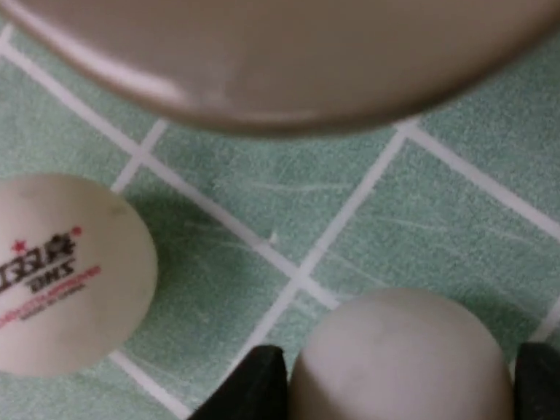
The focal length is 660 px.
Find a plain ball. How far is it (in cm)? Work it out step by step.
Pixel: (400, 383)
Edge pixels: (290, 381), (510, 381)
Span in the image = 510 - 290 = 220 px
Real span ≈ 3.6 cm
Distance from the camera = focal length * real span / span in the image = 660 * 3.6 / 220 = 10.8 cm
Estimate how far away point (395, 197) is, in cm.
14.1
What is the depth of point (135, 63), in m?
0.054
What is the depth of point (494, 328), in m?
0.135
